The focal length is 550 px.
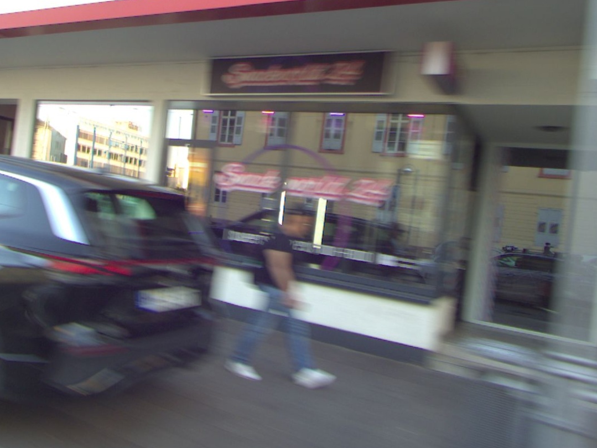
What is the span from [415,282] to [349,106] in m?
2.12

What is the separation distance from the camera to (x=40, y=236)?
9.47ft

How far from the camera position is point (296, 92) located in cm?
669

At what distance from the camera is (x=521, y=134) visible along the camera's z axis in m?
7.36

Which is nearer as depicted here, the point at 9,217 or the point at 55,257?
the point at 55,257

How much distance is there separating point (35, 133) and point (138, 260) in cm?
710

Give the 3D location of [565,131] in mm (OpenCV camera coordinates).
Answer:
(3098, -1050, 6876)

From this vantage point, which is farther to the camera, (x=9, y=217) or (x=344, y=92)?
(x=344, y=92)

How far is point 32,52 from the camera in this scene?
25.9 ft

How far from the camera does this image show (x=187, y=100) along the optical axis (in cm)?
756

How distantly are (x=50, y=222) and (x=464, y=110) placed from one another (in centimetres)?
477

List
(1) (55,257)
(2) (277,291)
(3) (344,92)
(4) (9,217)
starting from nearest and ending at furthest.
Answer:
(1) (55,257) < (4) (9,217) < (2) (277,291) < (3) (344,92)

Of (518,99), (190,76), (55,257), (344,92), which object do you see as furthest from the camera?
(190,76)

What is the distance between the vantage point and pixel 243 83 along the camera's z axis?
7.05m

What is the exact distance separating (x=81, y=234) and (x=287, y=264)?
2.26m

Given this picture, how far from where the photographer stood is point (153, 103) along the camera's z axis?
25.6ft

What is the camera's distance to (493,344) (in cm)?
683

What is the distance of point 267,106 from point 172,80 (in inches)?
63.7

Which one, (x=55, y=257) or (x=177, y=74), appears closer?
(x=55, y=257)

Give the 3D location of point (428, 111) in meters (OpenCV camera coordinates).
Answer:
(1.42, -1.20, 6.31)

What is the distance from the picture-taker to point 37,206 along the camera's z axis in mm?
3090

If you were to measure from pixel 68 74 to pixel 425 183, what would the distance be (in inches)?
913

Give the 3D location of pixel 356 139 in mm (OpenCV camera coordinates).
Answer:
(3147, -4515, 30977)
